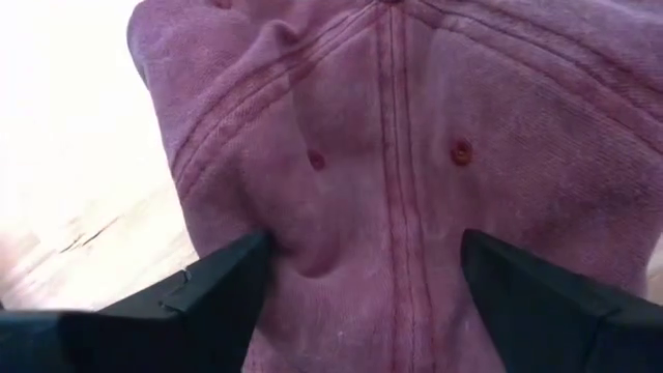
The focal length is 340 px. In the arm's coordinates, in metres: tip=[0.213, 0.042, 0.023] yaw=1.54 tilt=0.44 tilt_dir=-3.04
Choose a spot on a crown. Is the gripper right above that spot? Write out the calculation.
Crown: pixel (415, 123)
Spot straight below the gripper: (364, 246)
Offset right in the picture ≈ 0.018 m
Offset up in the picture ≈ 0.041 m
Picture right, in the arm's axes = (cos(yaw), sin(yaw)) = (cos(1.54), sin(1.54)) = (0.031, 1.000)
Picture up, in the arm's axes = (-sin(yaw), cos(yaw)) = (-1.000, 0.031)
Move = offset right × picture right + offset up × picture up = 0.018 × (0.031, 1.000) + 0.041 × (-1.000, 0.031) = (-0.040, 0.019) m
Target = tip + move = (0.213, 0.042) + (-0.040, 0.019) = (0.173, 0.061) m
Distance to move = √((-0.040)² + 0.019²) = 0.044 m
Lined up (within 0.02 m)? 0.044 ≥ 0.02, so no
